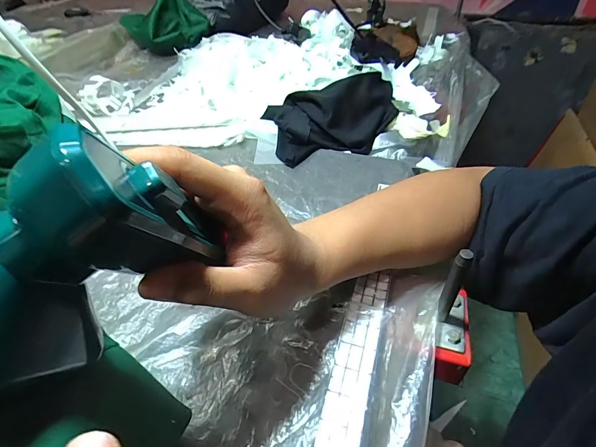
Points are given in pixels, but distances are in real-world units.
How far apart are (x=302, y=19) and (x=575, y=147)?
1262 millimetres

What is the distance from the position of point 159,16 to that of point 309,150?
0.632 m

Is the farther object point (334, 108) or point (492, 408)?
point (492, 408)

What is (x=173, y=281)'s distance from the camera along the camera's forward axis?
6.11 inches

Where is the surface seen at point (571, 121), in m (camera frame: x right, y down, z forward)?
(1.044, -0.389, 1.335)

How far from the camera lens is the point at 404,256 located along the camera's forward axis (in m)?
0.300

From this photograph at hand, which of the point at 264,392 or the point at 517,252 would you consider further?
the point at 517,252

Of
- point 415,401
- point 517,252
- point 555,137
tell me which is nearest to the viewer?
point 415,401

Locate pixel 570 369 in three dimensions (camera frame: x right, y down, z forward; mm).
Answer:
(201, 108, 258)

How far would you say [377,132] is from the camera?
0.523 m

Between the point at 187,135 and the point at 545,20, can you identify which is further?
the point at 545,20

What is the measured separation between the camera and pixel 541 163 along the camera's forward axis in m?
1.426

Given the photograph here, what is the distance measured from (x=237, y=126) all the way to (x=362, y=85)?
0.199m

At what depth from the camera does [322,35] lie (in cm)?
62.5

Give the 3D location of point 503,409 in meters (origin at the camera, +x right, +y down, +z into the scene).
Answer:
(0.599, 0.541, 1.016)

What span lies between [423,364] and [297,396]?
101 mm

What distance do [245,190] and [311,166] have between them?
28.9cm

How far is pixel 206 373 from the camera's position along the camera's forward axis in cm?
26.2

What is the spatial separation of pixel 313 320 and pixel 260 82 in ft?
1.395

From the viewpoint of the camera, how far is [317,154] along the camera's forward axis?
48.3 centimetres

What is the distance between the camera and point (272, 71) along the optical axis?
1.923 feet

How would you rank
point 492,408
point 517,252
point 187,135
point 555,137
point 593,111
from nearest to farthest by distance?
point 517,252 < point 187,135 < point 492,408 < point 593,111 < point 555,137

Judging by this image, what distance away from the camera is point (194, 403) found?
24.4cm
